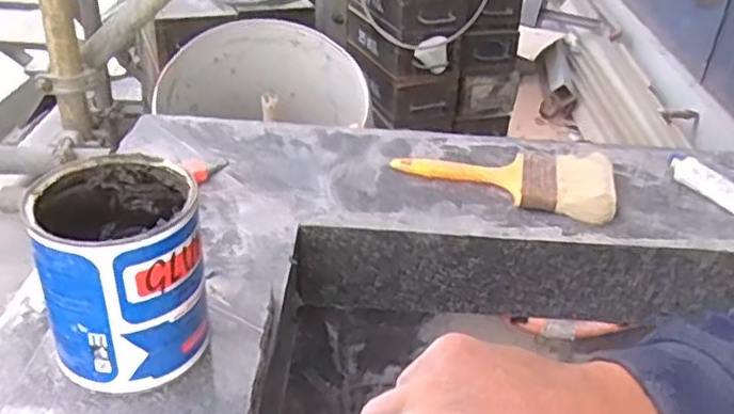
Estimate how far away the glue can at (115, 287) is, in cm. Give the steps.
Edges: (114, 153), (114, 393)
Real size across the line of sight ≈ 15.7 cm
Size in pixels = 393 - 153 = 240 px
Focal length ≈ 690 px
Distance from the camera = focal length × real size / size in pixels = 690 × 15.7 / 240 = 45.1 cm
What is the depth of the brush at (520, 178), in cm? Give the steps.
Edges: (389, 166), (613, 170)
Real size across the line of sight ≈ 23.8 cm
Size in pixels = √((613 - 389)² + (170 - 166)²) = 224 px
Distance from the camera = focal length × real size / size in pixels = 690 × 23.8 / 224 = 73.3 cm
